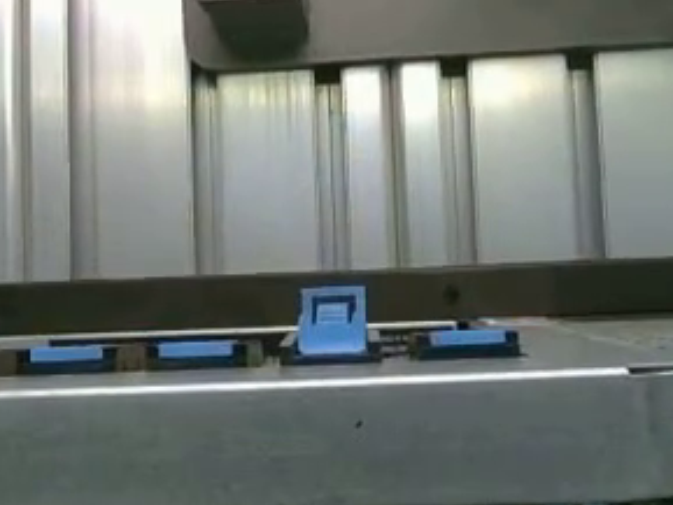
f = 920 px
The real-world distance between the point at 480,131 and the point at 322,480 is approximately 189 millimeters.
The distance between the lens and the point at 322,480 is 117 millimeters.
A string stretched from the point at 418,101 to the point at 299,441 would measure 188 millimeters.
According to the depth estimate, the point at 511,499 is 116 millimeters from the camera.
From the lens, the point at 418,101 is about 288 millimeters away.
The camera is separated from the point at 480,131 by 287 millimeters.
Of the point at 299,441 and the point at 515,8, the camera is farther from the point at 515,8.
